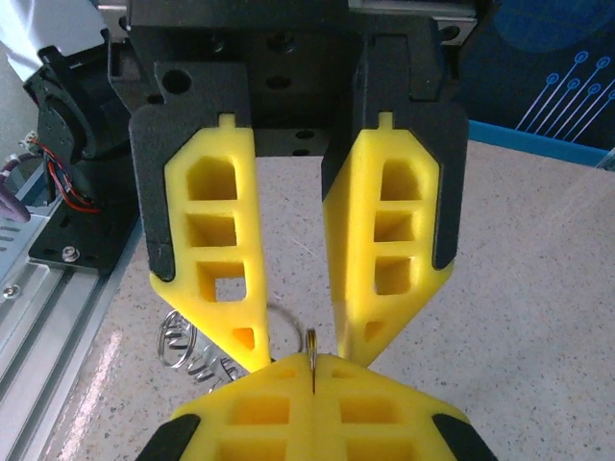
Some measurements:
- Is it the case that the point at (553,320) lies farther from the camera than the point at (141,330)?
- yes
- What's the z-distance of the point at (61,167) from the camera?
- It's roughly 32.4 cm from the lens.
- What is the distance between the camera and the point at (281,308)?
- Estimated at 34.7 cm.
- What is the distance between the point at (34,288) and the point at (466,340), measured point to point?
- Straight line: 39.2 cm.
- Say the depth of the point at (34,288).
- The depth is 31.3 cm.
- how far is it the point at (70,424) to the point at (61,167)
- Straight line: 20.7 cm.
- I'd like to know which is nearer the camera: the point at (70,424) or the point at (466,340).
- The point at (70,424), it seems.
